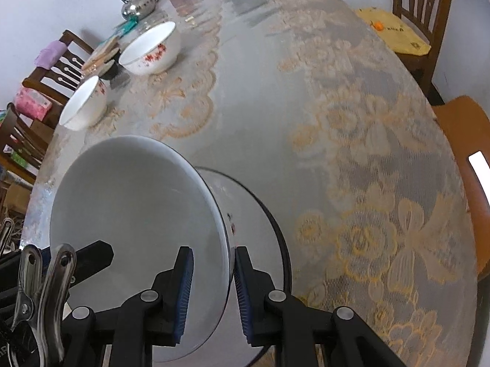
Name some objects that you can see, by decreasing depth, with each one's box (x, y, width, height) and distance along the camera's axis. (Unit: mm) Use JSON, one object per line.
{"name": "wooden chair", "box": [22, 30, 71, 98], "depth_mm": 890}
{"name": "purple cloth", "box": [34, 40, 33, 30], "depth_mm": 748}

